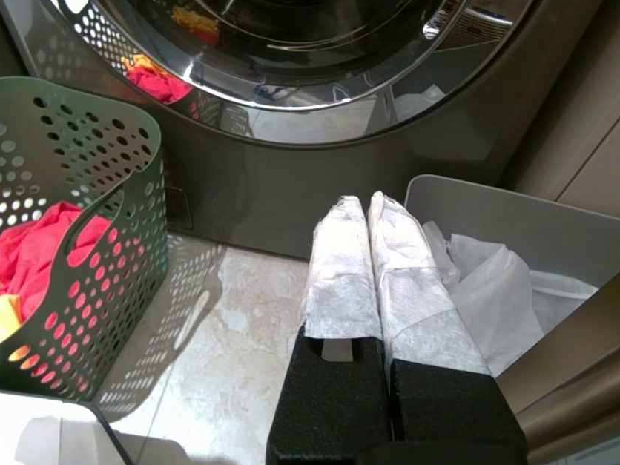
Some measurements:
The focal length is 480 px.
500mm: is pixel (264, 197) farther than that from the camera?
Yes
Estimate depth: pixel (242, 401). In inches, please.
In camera coordinates, pixel (242, 401) has a depth of 28.8in.
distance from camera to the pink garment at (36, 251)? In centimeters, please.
Measured from the camera, the pink garment at (36, 251) is 67.2cm away.
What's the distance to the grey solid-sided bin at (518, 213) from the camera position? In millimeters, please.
The z-distance from the camera to the grey solid-sided bin at (518, 213) is 632mm.
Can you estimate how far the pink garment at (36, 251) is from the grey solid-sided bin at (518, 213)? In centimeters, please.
The grey solid-sided bin at (518, 213) and the pink garment at (36, 251) are 65.5cm apart.
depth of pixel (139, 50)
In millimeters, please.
The depth of pixel (139, 50) is 557mm.
